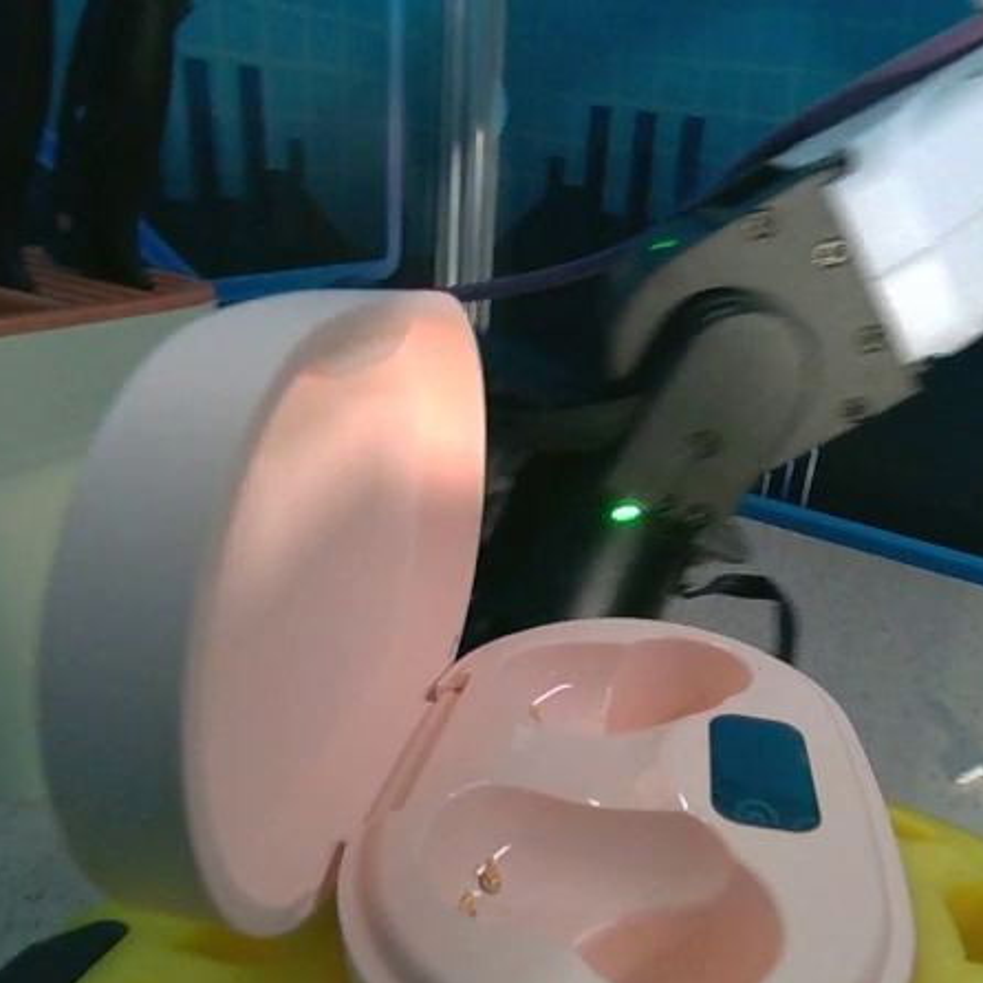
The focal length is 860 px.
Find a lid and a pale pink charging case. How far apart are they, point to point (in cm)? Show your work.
Lid: at (300, 463), depth ≈ 6.7 cm
Pale pink charging case: at (272, 737), depth ≈ 6.2 cm
Difference across the image ≈ 2.0 cm
Depth difference = 6.7 - 6.2 = 0.5 cm
Distance = √(difference across the image² + depth difference²) = √(2.0² + 0.5²) = 2.1 cm
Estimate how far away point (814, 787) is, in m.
0.067
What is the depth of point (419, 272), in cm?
79.8
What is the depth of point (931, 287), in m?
0.195
